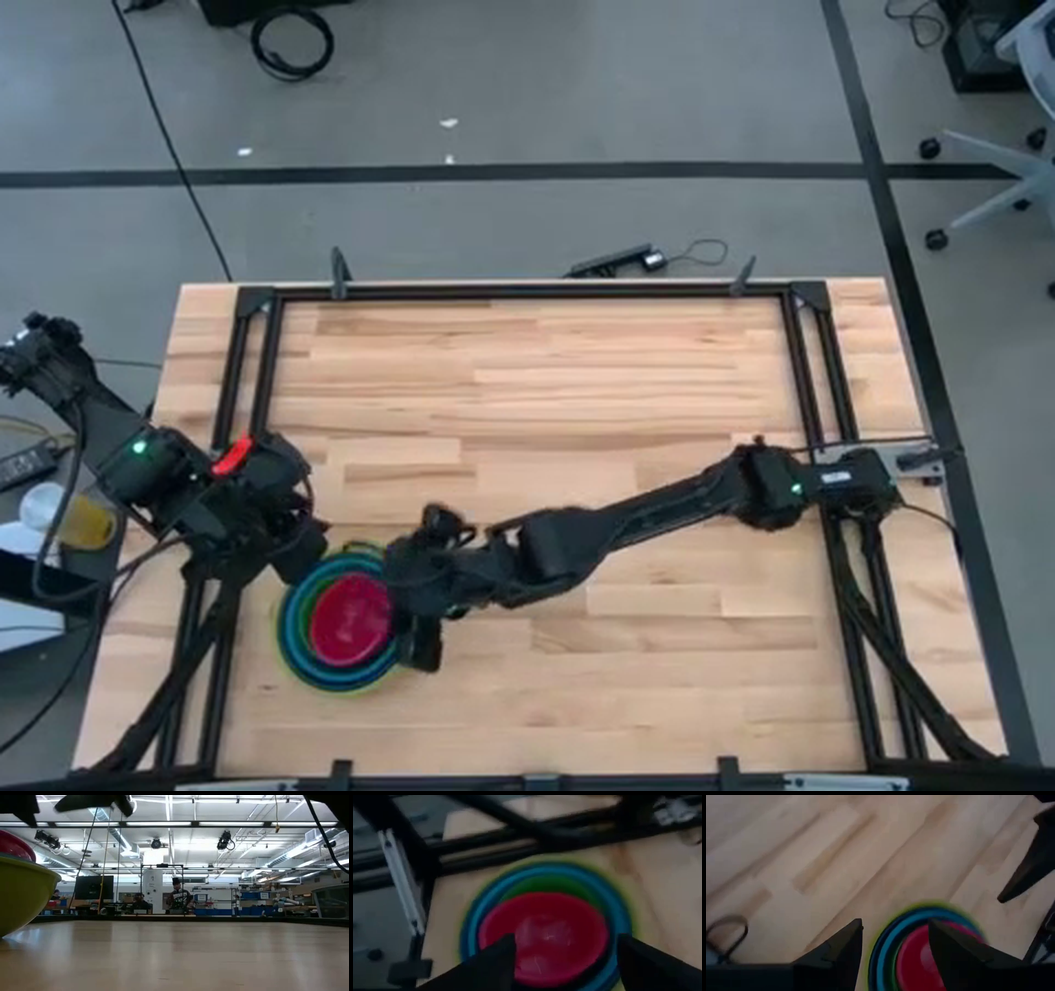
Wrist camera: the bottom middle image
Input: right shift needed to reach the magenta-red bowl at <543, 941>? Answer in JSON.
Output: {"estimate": false}
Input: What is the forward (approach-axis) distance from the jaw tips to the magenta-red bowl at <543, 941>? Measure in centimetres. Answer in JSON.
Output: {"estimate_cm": 10.0}
